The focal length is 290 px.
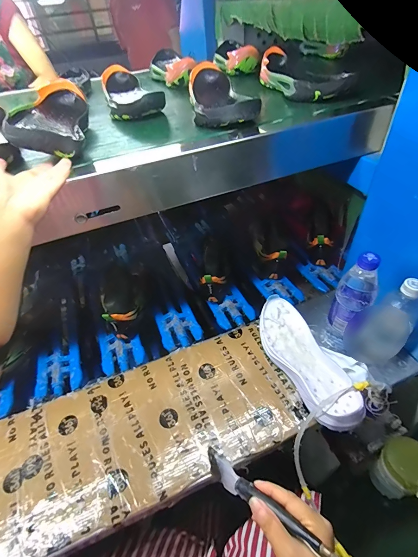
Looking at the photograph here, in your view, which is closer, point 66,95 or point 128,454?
point 128,454

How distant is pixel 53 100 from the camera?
0.534 metres

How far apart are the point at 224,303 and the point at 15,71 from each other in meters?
1.246

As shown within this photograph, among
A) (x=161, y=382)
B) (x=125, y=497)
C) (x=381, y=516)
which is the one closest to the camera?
(x=125, y=497)

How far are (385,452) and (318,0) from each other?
0.880 meters

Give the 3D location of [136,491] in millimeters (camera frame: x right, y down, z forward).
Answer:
(-113, 333, 457)

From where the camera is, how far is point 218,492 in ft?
2.282

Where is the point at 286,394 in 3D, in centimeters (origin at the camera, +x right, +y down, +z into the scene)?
(14.5, 21.7, 54.7)

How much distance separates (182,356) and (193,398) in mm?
95

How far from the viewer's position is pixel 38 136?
0.359 m

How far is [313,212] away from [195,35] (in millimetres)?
893

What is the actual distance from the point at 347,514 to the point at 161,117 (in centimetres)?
148.2

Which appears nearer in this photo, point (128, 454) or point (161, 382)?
point (128, 454)

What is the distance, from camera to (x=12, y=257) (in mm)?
291

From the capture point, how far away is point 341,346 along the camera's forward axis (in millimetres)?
607

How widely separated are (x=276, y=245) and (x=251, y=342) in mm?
275

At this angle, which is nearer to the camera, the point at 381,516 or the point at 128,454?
the point at 128,454

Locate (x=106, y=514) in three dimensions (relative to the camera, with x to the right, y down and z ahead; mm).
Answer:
(-155, 355, 441)

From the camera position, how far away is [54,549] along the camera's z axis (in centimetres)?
41.7

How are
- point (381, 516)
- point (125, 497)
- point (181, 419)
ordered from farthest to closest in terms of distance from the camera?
point (381, 516), point (181, 419), point (125, 497)

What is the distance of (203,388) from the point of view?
1.861 ft

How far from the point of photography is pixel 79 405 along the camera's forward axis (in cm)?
56.2

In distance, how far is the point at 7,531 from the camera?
0.436m
